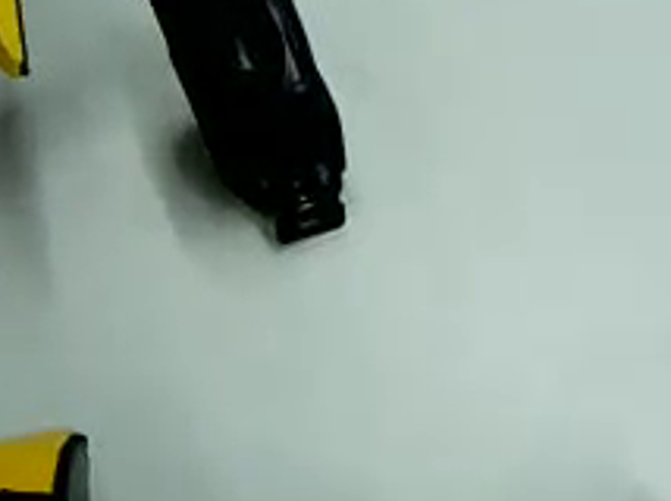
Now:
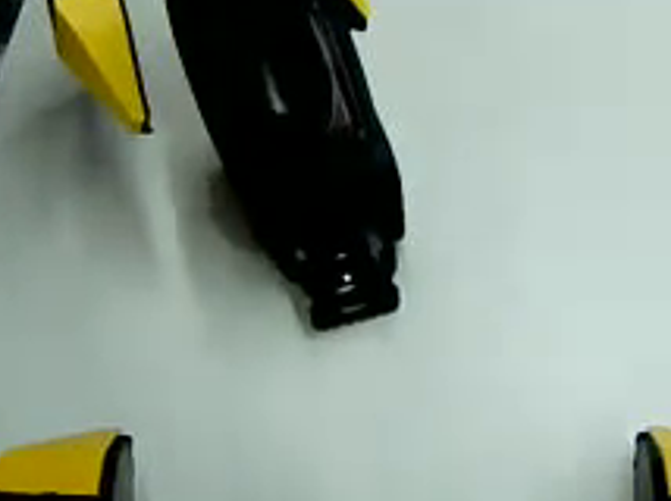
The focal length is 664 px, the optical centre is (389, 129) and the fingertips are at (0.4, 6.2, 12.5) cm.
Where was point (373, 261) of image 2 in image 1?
[323, 185]
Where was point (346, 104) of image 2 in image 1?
[295, 62]
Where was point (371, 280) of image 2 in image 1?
[323, 200]
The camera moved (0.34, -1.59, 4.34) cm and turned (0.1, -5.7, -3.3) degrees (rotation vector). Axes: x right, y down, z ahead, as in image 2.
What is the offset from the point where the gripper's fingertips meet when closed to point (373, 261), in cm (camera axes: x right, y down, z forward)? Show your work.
In image 1: (323, 185)
Lens distortion: small
With the camera's turn undone = (323, 185) rotated by (-0.1, 5.7, 3.3) degrees = (386, 184)
Parallax in y = 184 − 261 = -77 px
Pixels from centre = 184 − 129 = 55 px
Depth = (focal length × move down − pixels from centre × move ahead) / parallax = (664 × (-1.59) − 55 × 4.34) / (-77) = (-1055.76 − 238.7) / (-77) = -1294.46 / (-77) = 16.8 cm
Right of the camera = (x − centre x) × depth / focal length = (373 − 389) × 16.8 / 664 = -0.4 cm
Down from the camera = (y − centre y) × depth / focal length = (261 − 129) × 16.8 / 664 = 3.3 cm
From the fingertips = (right, down, depth) − fingertips = (-0.4, 3.3, 16.8) − (0.4, 6.2, 12.5) = (-0.8, -2.9, 4.3) cm
Between the fingers? no
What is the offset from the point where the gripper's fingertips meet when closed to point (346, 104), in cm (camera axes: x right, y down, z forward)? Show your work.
In image 1: (295, 62)
Lens distortion: small
With the camera's turn undone = (295, 62) rotated by (-0.1, 5.7, 3.3) degrees = (366, 60)
Parallax in y = 60 − 104 = -44 px
Pixels from centre = 60 − 129 = -69 px
Depth = (focal length × move down − pixels from centre × move ahead) / parallax = (664 × (-1.59) − (-69) × 4.34) / (-44) = (-1055.76 − (-299.46)) / (-44) = -756.3 / (-44) = 17.2 cm
Right of the camera = (x − centre x) × depth / focal length = (346 − 389) × 17.2 / 664 = -1.1 cm
Down from the camera = (y − centre y) × depth / focal length = (104 − 129) × 17.2 / 664 = -0.6 cm
From the fingertips = (right, down, depth) − fingertips = (-1.1, -0.6, 17.2) − (0.4, 6.2, 12.5) = (-1.5, -6.8, 4.7) cm
Between the fingers? no
